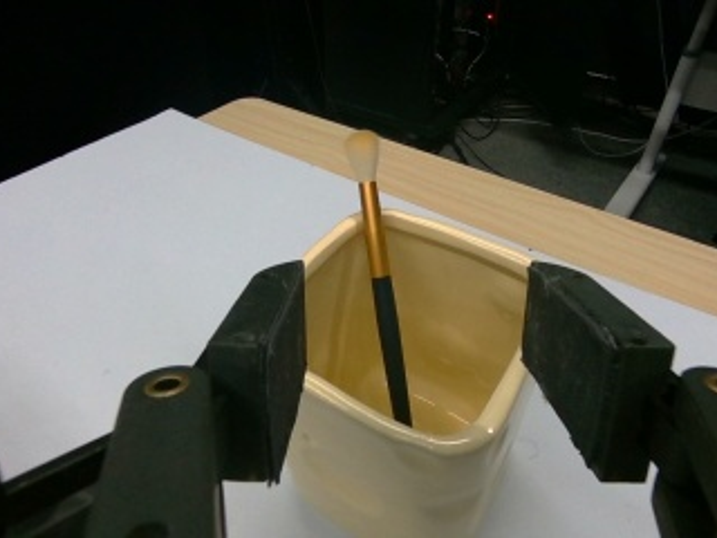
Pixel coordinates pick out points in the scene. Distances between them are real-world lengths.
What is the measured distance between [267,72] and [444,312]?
139.6cm

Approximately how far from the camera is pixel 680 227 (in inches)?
51.54

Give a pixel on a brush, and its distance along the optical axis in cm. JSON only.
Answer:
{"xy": [382, 285], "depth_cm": 17.3}

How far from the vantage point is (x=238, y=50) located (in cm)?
148.4

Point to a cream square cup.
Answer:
[411, 386]

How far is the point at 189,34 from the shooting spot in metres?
1.39

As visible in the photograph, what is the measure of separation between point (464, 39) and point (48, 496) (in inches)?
75.91

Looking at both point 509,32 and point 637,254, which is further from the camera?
point 509,32

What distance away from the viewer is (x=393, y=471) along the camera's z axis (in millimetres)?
130

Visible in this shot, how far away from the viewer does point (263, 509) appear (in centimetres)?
21.4

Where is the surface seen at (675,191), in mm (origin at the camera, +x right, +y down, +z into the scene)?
(958, -234, 1430)

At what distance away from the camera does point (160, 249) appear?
0.35 m

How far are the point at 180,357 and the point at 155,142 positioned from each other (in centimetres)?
26.9

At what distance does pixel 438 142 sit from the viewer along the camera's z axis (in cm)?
169.1

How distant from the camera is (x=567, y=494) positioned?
0.21 meters

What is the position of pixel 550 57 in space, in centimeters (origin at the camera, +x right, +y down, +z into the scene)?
(67.1, -74.2, 167.4)

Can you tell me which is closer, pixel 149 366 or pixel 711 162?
pixel 149 366

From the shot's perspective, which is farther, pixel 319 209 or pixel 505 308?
pixel 319 209

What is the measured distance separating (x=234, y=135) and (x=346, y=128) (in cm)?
11.6
